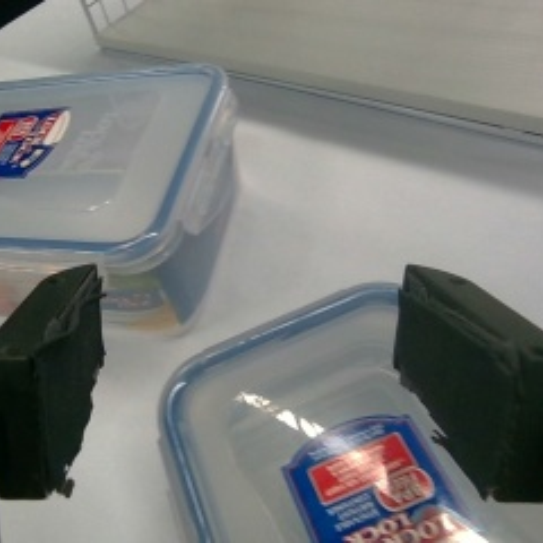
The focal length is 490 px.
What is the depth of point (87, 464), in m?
0.201
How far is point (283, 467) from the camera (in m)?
0.130
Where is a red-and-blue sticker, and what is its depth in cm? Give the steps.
Location: (372, 492)
Edge pixels: (286, 479), (444, 479)
Size in the image = 444 - 286 = 158 px
Actual size ≈ 3.8 cm
Depth = focal length * actual size / size in the image = 490 * 3.8 / 158 = 11.8 cm
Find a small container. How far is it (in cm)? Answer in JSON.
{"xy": [37, 175], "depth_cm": 21.1}
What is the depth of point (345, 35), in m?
0.327
